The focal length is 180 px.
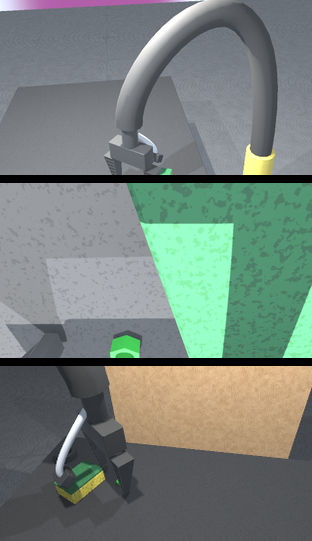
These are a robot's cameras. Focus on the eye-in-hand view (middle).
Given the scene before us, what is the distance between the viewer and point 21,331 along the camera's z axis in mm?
101

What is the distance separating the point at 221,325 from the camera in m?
0.045

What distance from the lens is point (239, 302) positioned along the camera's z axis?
0.133 ft

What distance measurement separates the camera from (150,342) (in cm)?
10.7

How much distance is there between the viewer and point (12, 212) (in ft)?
0.209

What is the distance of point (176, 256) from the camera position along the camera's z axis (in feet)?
0.111

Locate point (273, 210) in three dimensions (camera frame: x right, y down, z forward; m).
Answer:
(0.019, -0.010, 0.029)

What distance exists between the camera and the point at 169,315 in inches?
3.71

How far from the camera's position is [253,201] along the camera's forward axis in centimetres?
2.8

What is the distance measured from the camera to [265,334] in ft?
0.155
